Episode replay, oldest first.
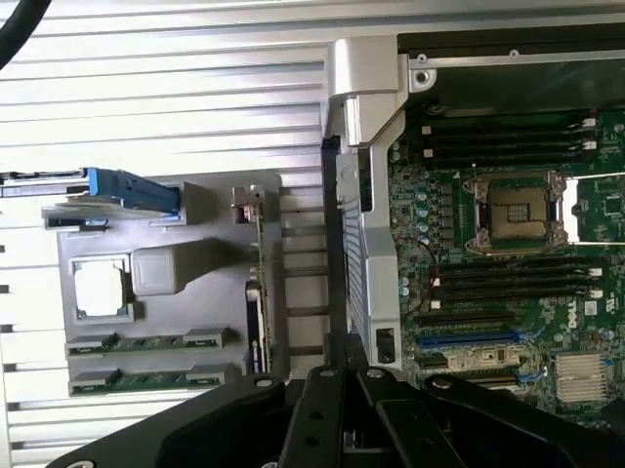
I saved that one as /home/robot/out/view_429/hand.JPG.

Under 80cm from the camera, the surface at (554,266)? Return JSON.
{"answer": true}
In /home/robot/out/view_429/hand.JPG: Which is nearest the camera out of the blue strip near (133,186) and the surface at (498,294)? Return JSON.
{"answer": "blue strip near (133,186)"}
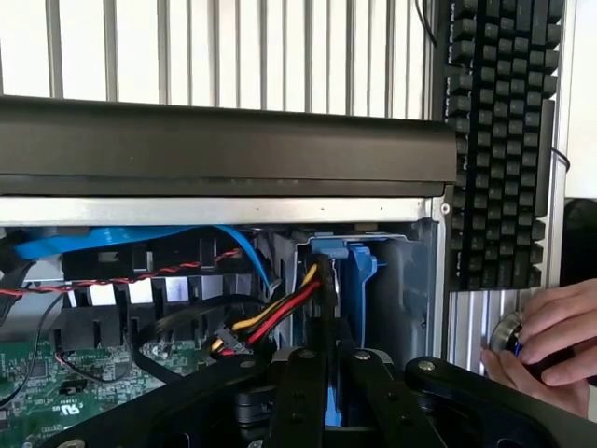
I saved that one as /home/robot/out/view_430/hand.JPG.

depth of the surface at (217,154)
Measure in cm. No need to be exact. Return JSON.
{"answer_cm": 15}
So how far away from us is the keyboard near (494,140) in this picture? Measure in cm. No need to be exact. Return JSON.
{"answer_cm": 34}
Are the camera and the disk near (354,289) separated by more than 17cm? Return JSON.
{"answer": true}
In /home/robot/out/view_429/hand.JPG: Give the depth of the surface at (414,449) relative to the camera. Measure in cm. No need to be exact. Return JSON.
{"answer_cm": 7}
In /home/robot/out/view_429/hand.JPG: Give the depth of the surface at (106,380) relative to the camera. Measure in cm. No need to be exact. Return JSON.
{"answer_cm": 35}
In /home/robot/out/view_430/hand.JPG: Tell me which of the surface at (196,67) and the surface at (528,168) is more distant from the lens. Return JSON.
{"answer": "surface at (528,168)"}
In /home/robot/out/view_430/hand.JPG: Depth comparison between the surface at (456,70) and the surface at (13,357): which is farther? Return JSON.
{"answer": "surface at (456,70)"}
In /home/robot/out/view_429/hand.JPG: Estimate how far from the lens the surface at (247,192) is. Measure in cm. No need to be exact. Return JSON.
{"answer_cm": 31}
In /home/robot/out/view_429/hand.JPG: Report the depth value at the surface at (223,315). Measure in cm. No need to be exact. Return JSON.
{"answer_cm": 37}
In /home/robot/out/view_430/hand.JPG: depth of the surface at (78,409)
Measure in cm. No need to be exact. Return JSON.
{"answer_cm": 28}
